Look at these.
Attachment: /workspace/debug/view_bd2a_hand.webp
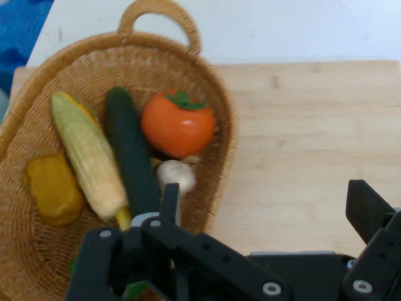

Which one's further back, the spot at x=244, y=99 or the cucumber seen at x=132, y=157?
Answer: the spot at x=244, y=99
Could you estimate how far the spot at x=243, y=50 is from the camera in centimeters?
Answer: 58.6 centimetres
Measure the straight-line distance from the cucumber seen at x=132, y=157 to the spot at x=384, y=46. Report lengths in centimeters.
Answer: 43.3 centimetres
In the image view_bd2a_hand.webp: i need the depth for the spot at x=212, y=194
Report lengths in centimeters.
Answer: 41.8 centimetres
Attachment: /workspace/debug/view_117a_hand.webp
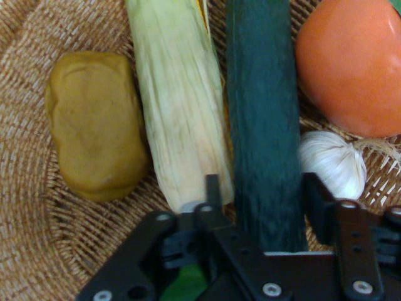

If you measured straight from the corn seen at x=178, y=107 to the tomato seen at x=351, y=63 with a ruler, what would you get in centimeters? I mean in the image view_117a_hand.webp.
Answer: 9.2 centimetres
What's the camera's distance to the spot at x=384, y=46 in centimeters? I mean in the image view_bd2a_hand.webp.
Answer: 59.4 centimetres
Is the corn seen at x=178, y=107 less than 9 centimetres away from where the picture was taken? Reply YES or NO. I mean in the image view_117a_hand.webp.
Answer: NO
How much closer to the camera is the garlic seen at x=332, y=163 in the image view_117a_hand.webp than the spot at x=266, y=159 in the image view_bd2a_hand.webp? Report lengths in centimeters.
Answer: 29.7 centimetres
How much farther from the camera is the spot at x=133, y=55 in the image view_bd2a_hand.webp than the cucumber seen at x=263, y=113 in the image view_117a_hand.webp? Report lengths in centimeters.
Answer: 32.4 centimetres
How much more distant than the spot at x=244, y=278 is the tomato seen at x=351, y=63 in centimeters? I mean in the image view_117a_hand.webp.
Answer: 9.2 centimetres
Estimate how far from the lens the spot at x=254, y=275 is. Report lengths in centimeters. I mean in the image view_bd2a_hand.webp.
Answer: 9.9 centimetres
